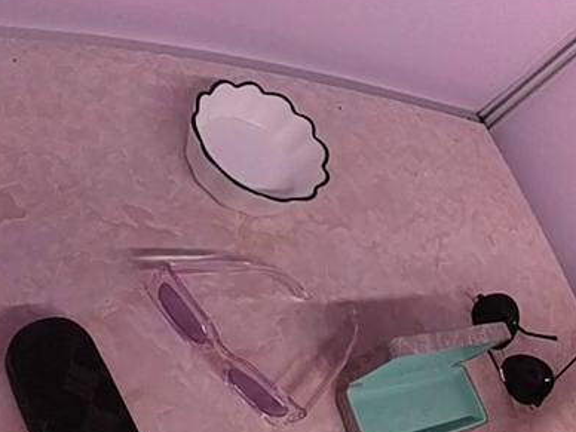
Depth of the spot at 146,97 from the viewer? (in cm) 48.6 centimetres.
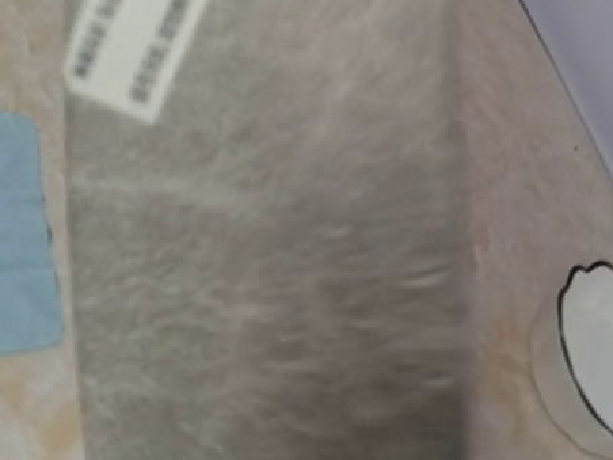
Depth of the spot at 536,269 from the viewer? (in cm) 50.0 centimetres.
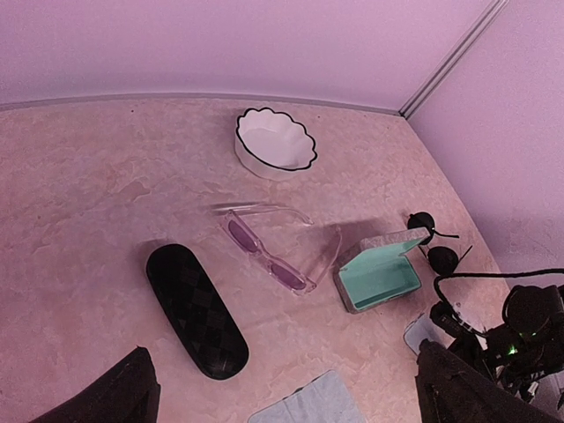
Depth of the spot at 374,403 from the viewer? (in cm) 35.3 centimetres.
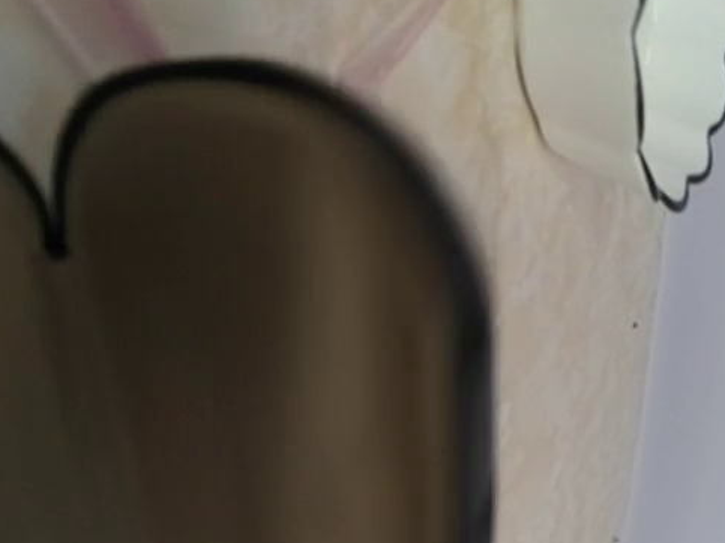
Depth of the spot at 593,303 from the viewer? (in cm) 34.1 centimetres.
